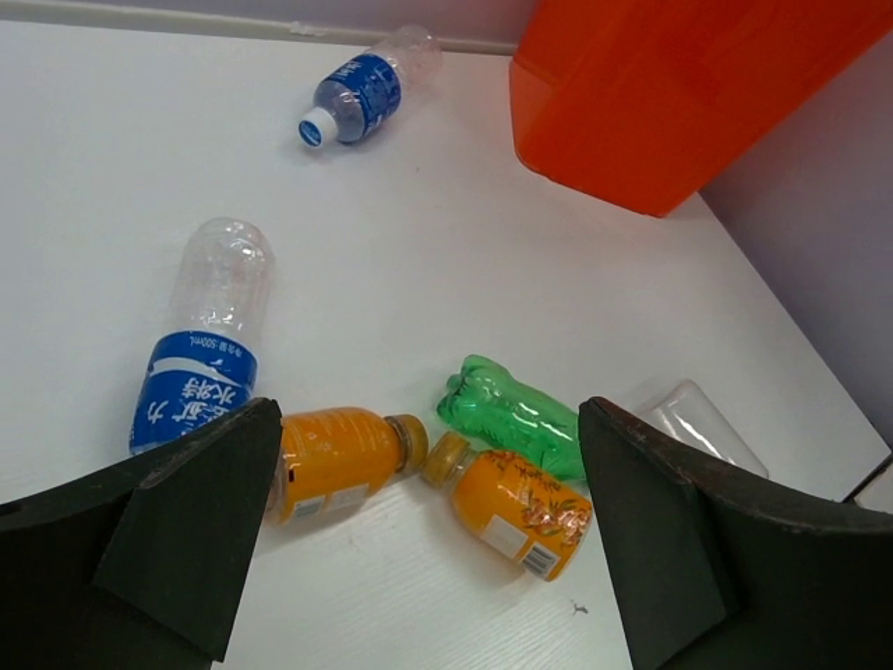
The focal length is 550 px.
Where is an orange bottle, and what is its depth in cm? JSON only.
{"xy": [532, 517], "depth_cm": 35.5}
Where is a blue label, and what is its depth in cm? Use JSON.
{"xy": [200, 376], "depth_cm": 31.2}
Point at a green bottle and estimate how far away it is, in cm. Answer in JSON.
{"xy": [489, 405], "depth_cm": 40.8}
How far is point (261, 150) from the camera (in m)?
0.495
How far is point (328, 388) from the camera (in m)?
0.410
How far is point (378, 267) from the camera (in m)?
0.484
